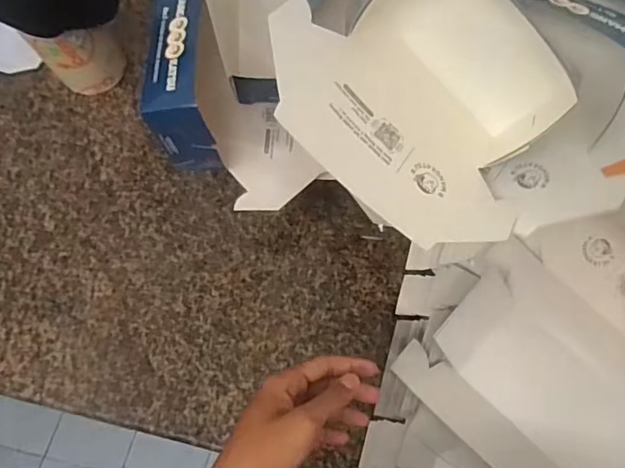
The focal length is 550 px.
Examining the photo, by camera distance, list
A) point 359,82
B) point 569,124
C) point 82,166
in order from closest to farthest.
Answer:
point 359,82 → point 569,124 → point 82,166

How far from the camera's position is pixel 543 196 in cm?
49.9

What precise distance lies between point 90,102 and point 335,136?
1.545 ft

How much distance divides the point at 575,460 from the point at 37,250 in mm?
673

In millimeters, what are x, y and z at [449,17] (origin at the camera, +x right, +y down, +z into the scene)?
(126, -199, 488)

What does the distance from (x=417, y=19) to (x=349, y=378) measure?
1.080 feet

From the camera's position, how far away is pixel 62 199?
74.8 centimetres

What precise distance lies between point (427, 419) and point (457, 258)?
0.193 metres

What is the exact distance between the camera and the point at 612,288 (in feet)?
1.934

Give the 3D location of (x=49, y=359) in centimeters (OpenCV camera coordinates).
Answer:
(-30.2, 14.7, 68.7)

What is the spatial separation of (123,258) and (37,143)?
0.667 feet

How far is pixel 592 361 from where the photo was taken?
1.886 feet

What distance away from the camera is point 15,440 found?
150.4 cm

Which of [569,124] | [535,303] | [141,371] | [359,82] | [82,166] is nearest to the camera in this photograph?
[359,82]

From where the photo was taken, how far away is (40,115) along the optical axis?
79.3 centimetres

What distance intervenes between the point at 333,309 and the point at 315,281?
0.042 meters

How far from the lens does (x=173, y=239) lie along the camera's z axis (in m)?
0.720

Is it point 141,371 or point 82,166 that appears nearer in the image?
point 141,371

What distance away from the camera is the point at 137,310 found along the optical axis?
69.5cm

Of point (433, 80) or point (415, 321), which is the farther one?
point (415, 321)

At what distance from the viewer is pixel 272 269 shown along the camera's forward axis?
69.6 centimetres

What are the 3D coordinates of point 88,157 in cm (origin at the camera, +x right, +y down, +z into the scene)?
(-28.8, -10.1, 76.2)

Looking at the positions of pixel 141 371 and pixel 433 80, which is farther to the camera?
pixel 141 371
